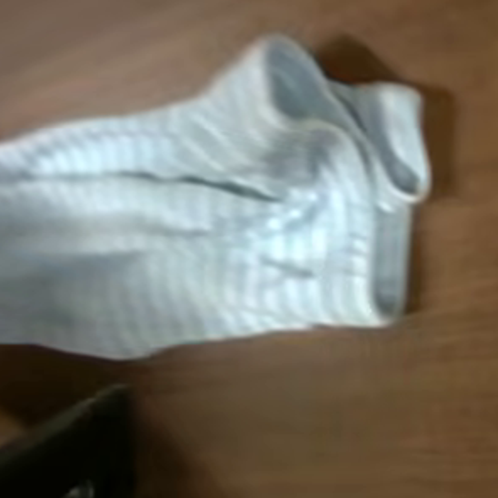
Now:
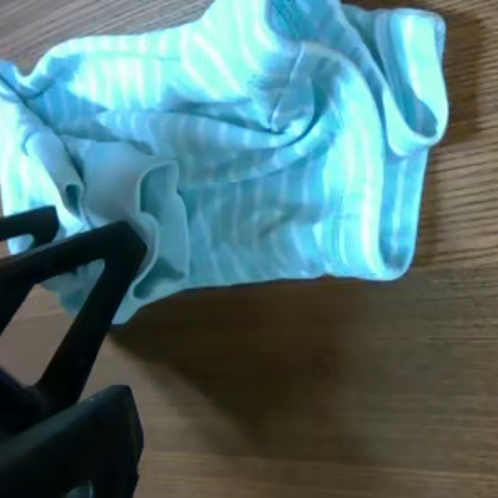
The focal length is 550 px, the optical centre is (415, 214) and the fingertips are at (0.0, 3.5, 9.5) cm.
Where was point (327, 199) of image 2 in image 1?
[321, 256]
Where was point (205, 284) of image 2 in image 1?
[200, 343]
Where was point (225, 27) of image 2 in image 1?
[226, 107]
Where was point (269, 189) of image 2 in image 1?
[265, 250]
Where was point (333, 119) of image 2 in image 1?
[325, 183]
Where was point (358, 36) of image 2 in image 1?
[345, 109]
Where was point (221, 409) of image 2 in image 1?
[209, 467]
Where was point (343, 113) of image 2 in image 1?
[335, 178]
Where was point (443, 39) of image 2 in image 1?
[421, 110]
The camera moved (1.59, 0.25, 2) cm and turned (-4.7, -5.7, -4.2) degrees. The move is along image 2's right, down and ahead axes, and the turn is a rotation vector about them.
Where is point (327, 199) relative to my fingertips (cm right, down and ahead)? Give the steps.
Same point in image 1: (321, 256)
Lens distortion: small
Corrected for the turn = (321, 256) rotated by (4.7, 5.7, 4.2) degrees = (376, 206)
Parallax in x = 376 - 327 = 49 px
Pixels from centre = 376 - 415 = -39 px
Depth = (focal length · move right - pixels from centre · move ahead) / parallax = (550 · 1.59 - (-39) · 2) / 49 = (874.5 - (-78)) / 49 = 952.5 / 49 = 19.4 cm
Right of the camera = (x - centre x) · depth / focal length = (327 - 415) · 19.4 / 550 = -3.1 cm
Down from the camera = (y - centre y) · depth / focal length = (199 - 214) · 19.4 / 550 = -0.5 cm
From the fingertips = (right, down, depth) - fingertips = (-3.1, -0.5, 19.4) - (0.0, 3.5, 9.5) = (-3.1, -4.0, 9.9) cm
Between the fingers? no
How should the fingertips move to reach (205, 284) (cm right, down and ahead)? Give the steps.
Same point in image 1: (200, 343)
Lens distortion: small
Corrected for the turn = (200, 343) rotated by (4.7, 5.7, 4.2) degrees = (257, 279)
Parallax in x = 257 - 205 = 52 px
Pixels from centre = 257 - 415 = -158 px
Depth = (focal length · move right - pixels from centre · move ahead) / parallax = (550 · 1.59 - (-158) · 2) / 52 = (874.5 - (-316)) / 52 = 1190.5 / 52 = 22.9 cm
Right of the camera = (x - centre x) · depth / focal length = (205 - 415) · 22.9 / 550 = -8.7 cm
Down from the camera = (y - centre y) · depth / focal length = (284 - 214) · 22.9 / 550 = 2.9 cm
From the fingertips = (right, down, depth) - fingertips = (-8.7, 2.9, 22.9) - (0.0, 3.5, 9.5) = (-8.7, -0.6, 13.4) cm
Between the fingers? no
